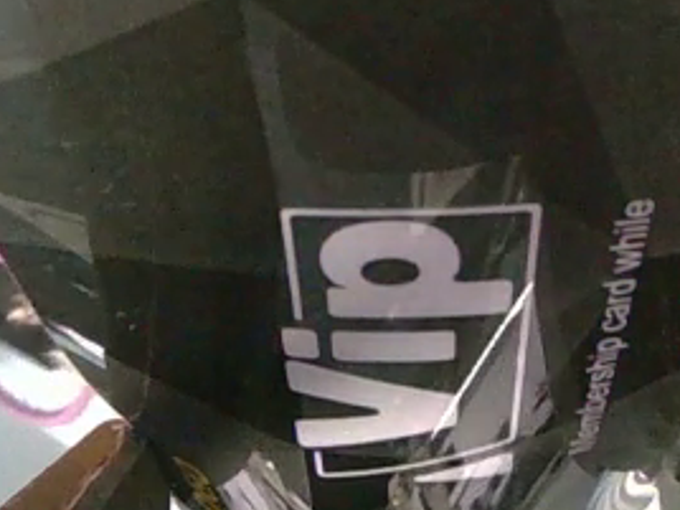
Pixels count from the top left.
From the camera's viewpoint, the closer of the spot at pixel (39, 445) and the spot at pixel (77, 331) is the spot at pixel (77, 331).
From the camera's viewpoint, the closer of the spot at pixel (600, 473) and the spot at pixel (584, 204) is the spot at pixel (584, 204).
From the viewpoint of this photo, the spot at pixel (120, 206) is 2.5 in away.
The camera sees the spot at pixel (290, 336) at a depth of 2.7 in.
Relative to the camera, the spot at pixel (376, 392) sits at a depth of 2.9 in.
